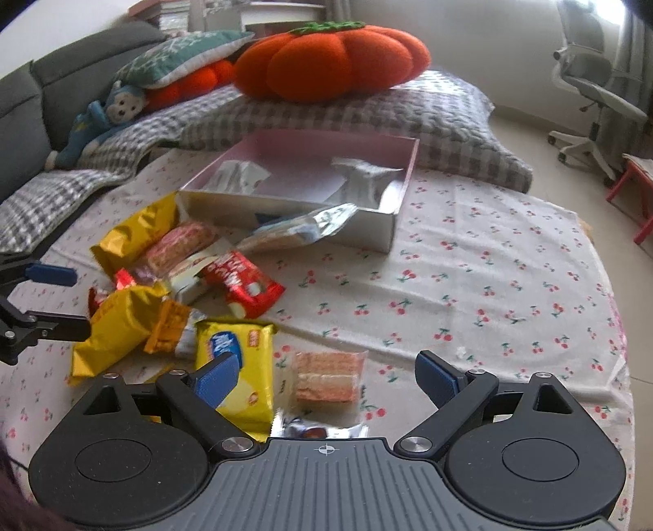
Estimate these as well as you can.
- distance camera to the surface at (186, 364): 21 centimeters
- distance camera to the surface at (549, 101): 142 centimeters
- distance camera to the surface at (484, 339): 22 centimeters
